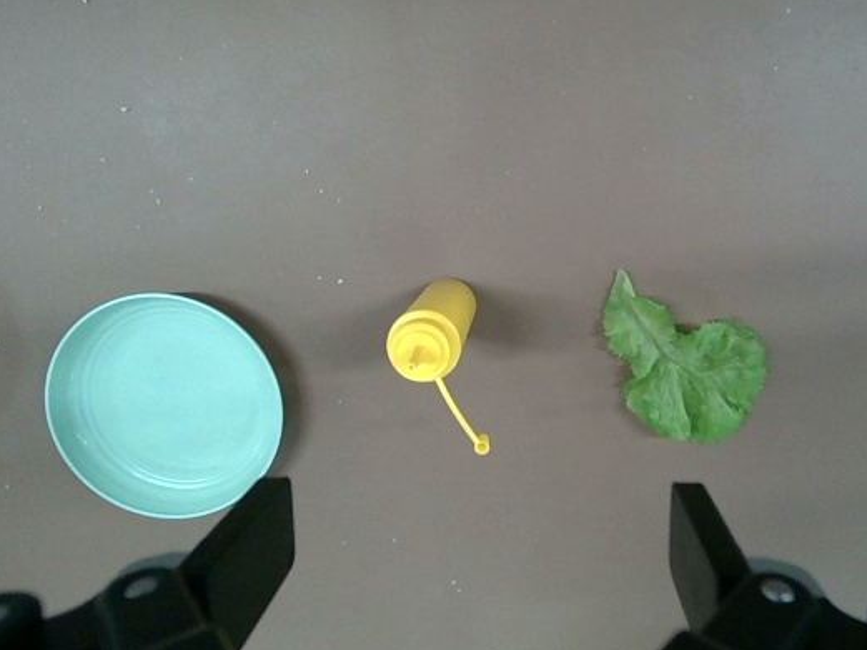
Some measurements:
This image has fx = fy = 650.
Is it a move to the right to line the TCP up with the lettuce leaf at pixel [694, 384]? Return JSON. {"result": true}
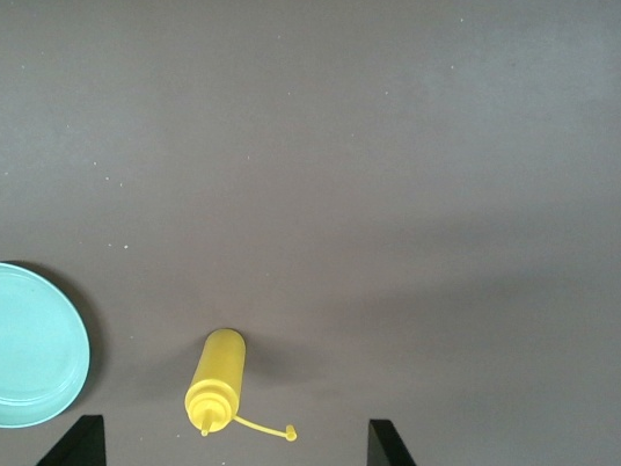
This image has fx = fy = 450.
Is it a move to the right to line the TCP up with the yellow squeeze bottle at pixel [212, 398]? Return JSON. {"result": false}
